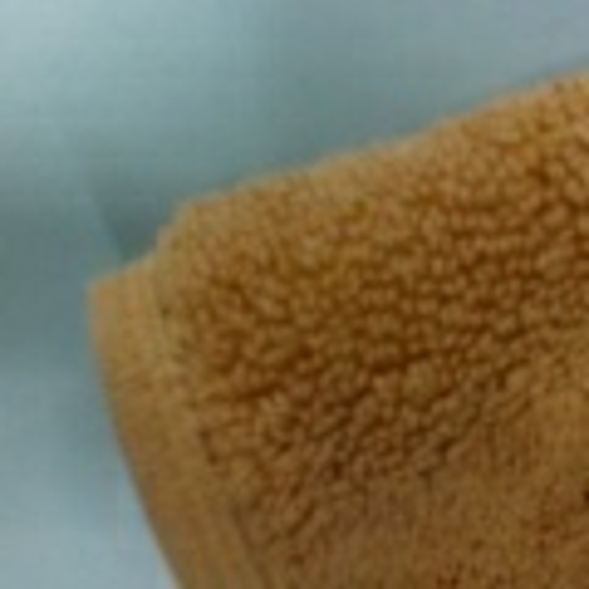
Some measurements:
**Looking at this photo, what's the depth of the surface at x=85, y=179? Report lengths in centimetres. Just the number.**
9.4

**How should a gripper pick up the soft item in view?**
Pinch a fold or the hemmed edge gently but firmly, so the fabric doesn't slip or snag.

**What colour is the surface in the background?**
Pale blue-grey

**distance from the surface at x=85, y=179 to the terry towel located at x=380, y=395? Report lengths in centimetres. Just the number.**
5.0

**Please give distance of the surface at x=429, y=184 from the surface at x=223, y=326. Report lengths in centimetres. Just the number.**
2.3

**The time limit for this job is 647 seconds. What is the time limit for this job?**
647 seconds

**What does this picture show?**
A blurry close-up of the corner of an orange-brown terry towel with a hemmed edge, against a pale blue-grey background.

